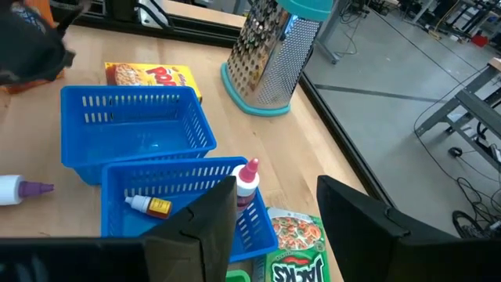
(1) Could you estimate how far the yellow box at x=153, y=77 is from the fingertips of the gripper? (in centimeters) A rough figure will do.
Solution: About 31 cm
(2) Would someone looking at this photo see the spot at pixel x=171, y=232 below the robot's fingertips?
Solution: Yes
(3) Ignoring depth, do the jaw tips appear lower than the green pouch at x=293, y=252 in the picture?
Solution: No
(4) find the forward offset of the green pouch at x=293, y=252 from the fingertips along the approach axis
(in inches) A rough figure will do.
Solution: About 4 in
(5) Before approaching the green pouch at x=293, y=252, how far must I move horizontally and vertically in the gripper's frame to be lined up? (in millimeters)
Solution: 32 mm to the right / 142 mm down
